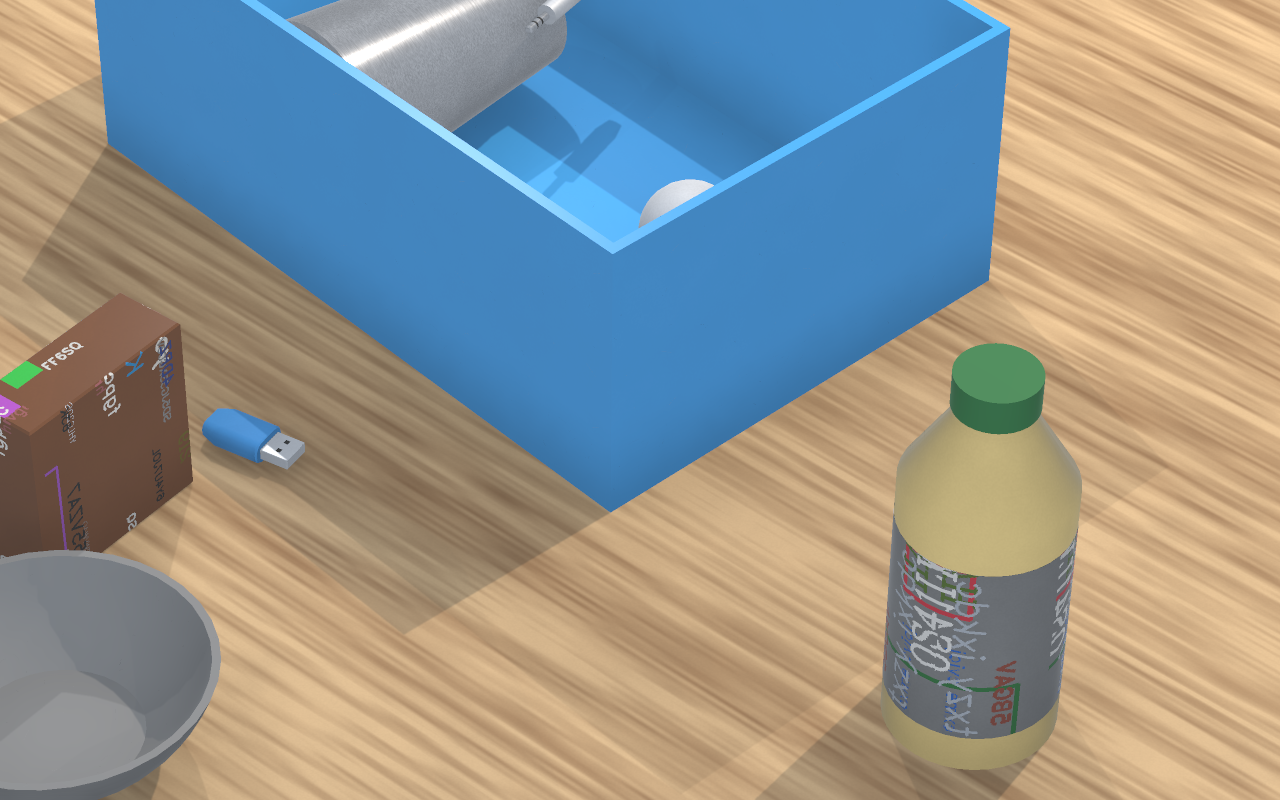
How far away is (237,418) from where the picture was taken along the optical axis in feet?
4.905

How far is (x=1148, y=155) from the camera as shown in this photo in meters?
1.639

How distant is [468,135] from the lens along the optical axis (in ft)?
5.378

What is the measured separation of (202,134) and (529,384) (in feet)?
0.626

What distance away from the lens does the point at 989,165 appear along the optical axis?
1536 millimetres

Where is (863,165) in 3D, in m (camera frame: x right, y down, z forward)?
(0.081, -0.085, 1.475)

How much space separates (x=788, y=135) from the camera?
1625mm

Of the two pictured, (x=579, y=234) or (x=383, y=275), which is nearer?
(x=579, y=234)

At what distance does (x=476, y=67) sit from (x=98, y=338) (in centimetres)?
23.8

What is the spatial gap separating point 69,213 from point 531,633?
0.992 feet

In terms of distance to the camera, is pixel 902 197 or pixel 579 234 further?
pixel 902 197

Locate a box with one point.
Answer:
[93, 432]

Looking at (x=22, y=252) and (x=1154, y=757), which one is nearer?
(x=1154, y=757)

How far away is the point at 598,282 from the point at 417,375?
143 mm

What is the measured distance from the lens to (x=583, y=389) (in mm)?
1448

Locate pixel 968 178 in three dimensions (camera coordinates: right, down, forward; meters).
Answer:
(0.124, -0.084, 1.530)

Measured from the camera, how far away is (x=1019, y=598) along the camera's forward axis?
4.348ft

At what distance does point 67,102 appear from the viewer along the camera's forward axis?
1.658 metres
